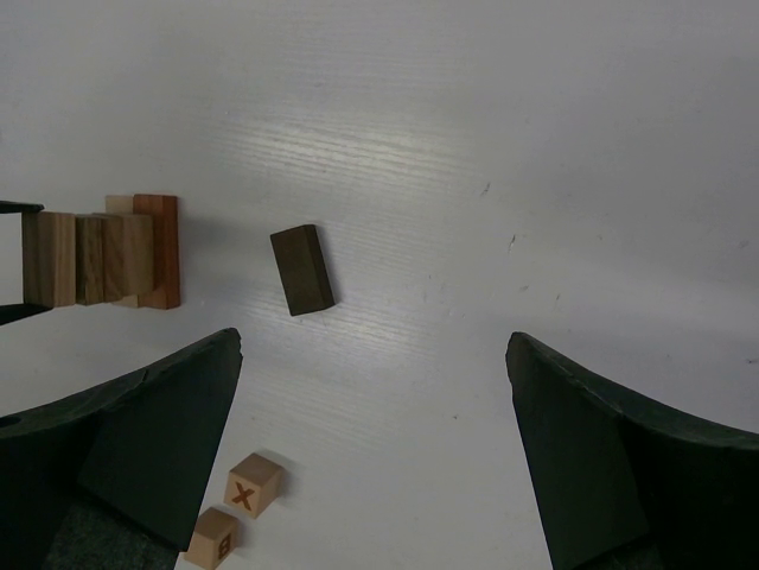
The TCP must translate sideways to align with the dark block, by 5 cm to the left.
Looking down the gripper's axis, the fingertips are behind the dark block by 13 cm.
